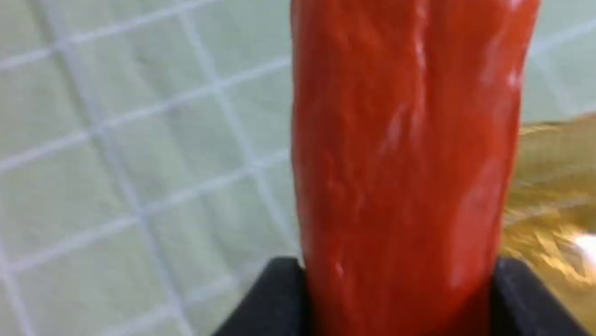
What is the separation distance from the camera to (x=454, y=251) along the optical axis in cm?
9.3

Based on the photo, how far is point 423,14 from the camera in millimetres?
87

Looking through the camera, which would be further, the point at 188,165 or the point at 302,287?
the point at 188,165

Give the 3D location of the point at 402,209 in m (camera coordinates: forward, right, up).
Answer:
(0.091, 0.012, -0.005)

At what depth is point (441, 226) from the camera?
0.09 meters

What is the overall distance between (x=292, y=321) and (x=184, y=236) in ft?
0.68

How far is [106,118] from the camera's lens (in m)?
0.31

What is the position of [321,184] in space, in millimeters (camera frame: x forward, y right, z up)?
(95, 3, -2)

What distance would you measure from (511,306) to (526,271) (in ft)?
0.04

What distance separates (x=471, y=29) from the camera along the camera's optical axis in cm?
8.8

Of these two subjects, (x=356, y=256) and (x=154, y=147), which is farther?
(x=154, y=147)

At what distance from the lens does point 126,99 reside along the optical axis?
1.019ft

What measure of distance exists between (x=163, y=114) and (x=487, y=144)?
232 mm

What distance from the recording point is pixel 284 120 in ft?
1.04

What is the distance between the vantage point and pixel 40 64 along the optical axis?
309 millimetres

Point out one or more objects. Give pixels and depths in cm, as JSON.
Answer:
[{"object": "carrot", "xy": [421, 57], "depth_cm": 8.8}]

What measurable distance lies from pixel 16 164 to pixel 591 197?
8.72 inches
